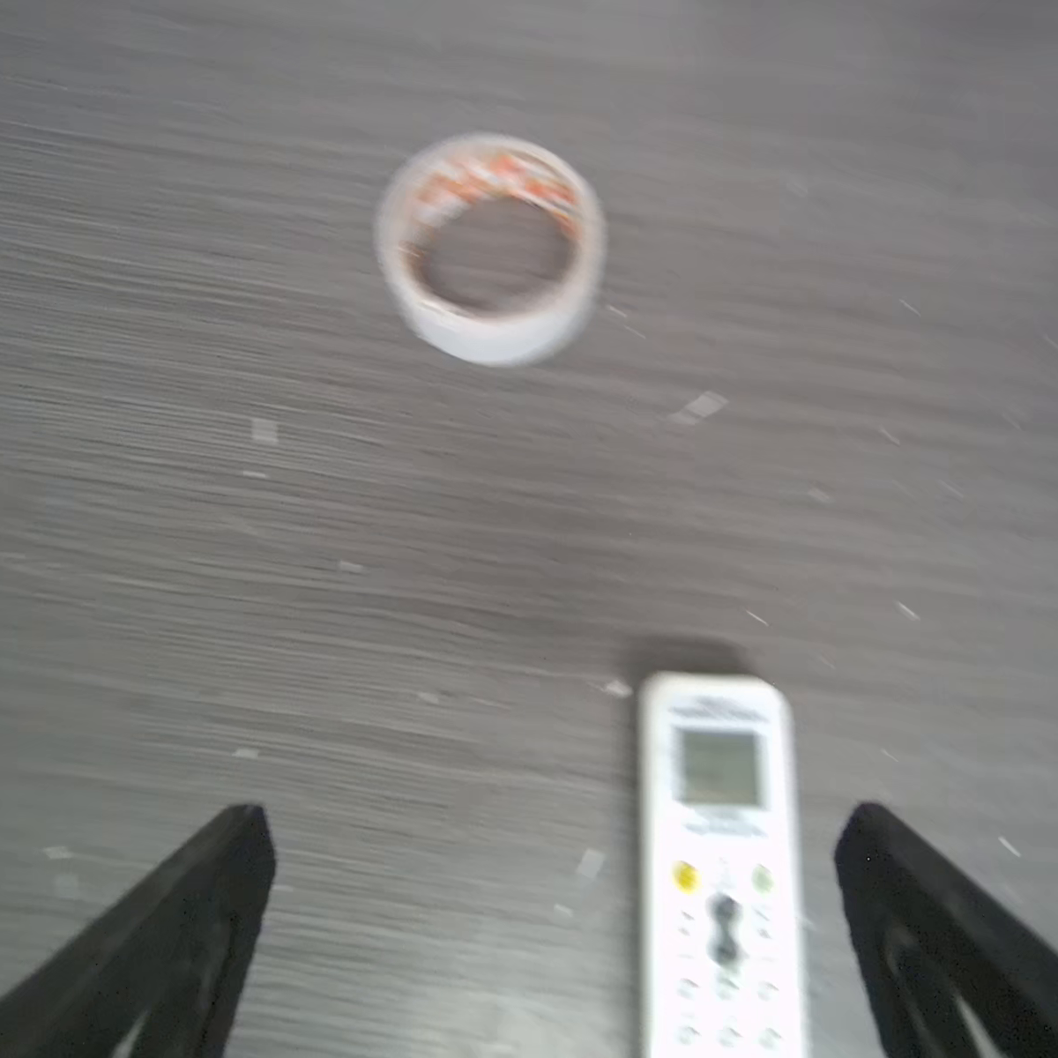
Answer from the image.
Panning a tight window horizontally from the tape roll toward the remote control: is that a pan to the left or right? Right
Which direction would be a mistaken instruction for sliding from the remote control over to the tape roll in this image, left or right? Right
